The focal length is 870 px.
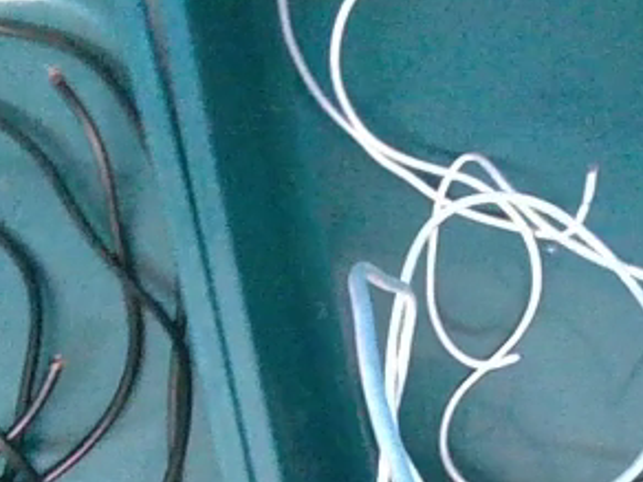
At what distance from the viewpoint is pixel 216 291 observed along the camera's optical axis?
180 mm

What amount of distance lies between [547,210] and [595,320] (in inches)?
1.34

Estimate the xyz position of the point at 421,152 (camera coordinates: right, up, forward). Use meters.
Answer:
(0.029, 0.025, 0.246)

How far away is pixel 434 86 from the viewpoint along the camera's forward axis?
249mm

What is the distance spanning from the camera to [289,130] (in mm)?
248

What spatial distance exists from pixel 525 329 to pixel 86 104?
5.34 inches

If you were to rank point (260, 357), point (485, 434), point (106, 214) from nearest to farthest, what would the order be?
point (260, 357) < point (485, 434) < point (106, 214)

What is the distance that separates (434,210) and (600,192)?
1.87 inches

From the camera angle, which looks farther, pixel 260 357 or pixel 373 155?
pixel 373 155

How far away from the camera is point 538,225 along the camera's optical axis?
238 mm

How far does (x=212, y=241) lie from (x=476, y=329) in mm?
87

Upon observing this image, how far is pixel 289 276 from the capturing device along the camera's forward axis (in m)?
0.226

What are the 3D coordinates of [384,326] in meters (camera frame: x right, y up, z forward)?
(0.017, -0.024, 0.237)

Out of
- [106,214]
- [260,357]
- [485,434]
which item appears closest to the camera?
[260,357]

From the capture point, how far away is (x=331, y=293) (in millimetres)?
239

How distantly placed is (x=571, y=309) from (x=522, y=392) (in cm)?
2.7

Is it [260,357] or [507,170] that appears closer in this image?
[260,357]

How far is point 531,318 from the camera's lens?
0.768 ft

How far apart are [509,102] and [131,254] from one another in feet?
0.372

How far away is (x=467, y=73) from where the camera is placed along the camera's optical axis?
0.817ft

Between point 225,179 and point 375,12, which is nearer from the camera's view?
point 225,179

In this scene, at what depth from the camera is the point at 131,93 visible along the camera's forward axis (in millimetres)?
254

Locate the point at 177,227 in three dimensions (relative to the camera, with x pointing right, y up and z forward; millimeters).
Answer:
(-28, 2, 184)
